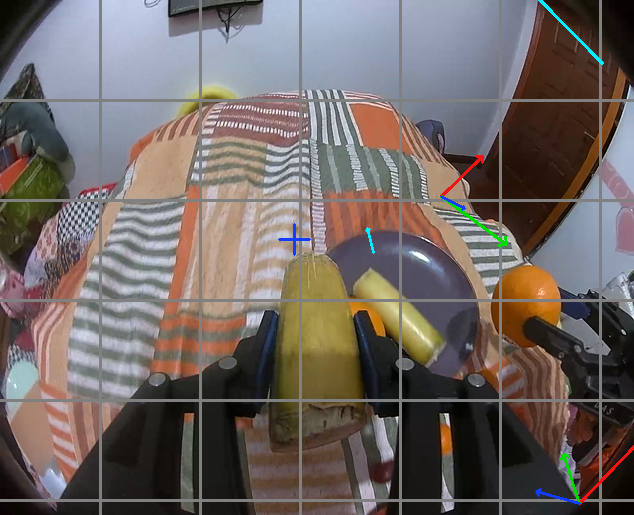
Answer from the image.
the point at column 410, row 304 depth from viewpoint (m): 0.220
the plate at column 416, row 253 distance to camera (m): 0.279
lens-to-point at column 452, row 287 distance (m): 0.253
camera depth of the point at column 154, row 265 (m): 0.257
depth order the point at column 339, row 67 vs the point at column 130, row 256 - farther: point at column 339, row 67
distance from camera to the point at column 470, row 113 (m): 1.332
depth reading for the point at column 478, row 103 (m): 1.262
